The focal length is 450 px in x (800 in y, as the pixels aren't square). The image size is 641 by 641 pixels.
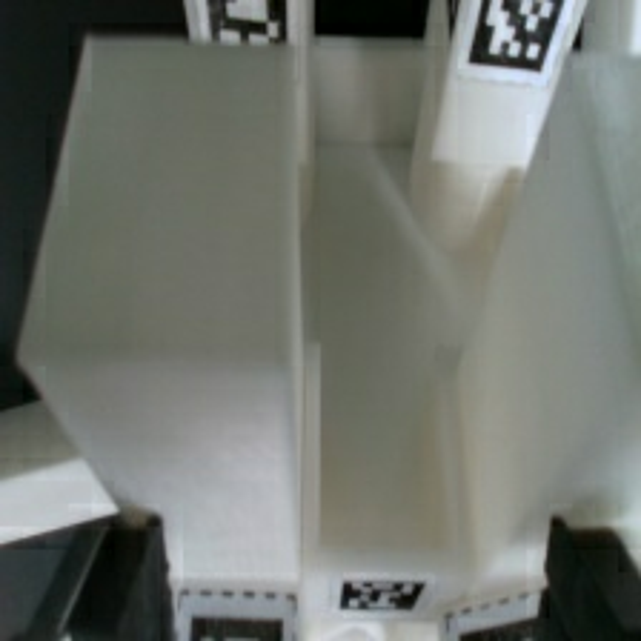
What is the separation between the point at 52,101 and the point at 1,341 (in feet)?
0.242

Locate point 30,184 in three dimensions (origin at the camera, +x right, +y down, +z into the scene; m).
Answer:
(-0.115, -0.029, 0.177)

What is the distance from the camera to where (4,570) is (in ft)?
0.815

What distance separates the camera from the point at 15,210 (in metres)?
0.180

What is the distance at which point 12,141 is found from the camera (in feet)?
0.562

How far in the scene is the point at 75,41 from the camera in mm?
160

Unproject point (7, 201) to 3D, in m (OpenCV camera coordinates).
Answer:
(-0.125, -0.025, 0.179)

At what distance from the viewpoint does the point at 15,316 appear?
0.640ft

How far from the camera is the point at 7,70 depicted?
0.163 m

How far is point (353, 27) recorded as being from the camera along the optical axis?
0.160 m

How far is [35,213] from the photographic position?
0.592ft

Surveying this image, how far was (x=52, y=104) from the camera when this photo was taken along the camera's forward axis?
0.548 ft

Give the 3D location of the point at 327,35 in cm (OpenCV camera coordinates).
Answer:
(0.1, -5.5, 15.7)
